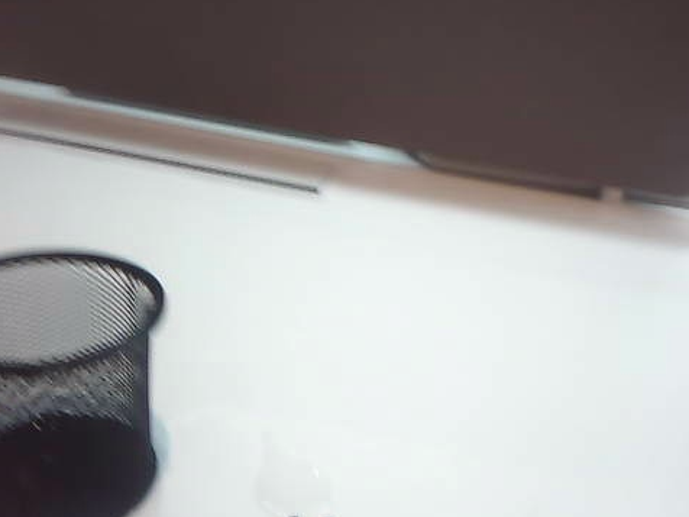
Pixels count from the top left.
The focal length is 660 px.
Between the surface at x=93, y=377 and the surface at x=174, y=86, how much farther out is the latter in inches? roughly 21.6 inches
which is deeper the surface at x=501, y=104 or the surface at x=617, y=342 the surface at x=501, y=104
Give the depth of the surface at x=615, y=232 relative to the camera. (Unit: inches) roughly 26.7 inches
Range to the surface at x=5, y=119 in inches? roughly 29.6 inches
